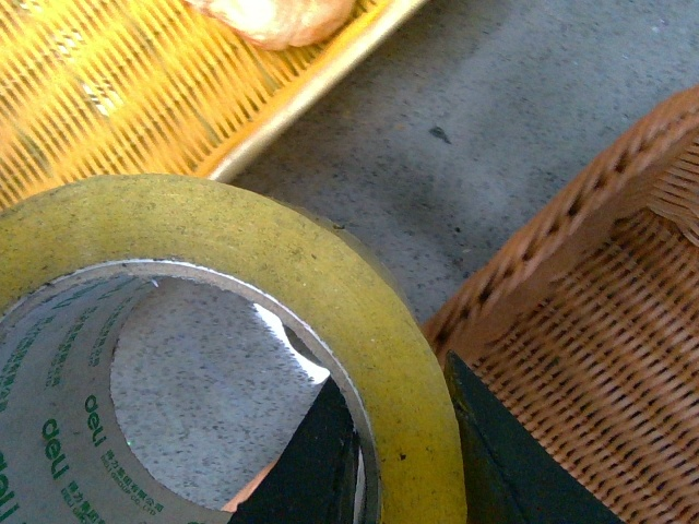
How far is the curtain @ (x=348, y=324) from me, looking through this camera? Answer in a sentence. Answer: This image doesn't seem to have a curtain in it.
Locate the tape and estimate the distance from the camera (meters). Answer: (x=360, y=317), 0.074 meters
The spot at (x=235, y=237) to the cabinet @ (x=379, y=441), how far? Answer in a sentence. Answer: I don't see any cabinet in this image.
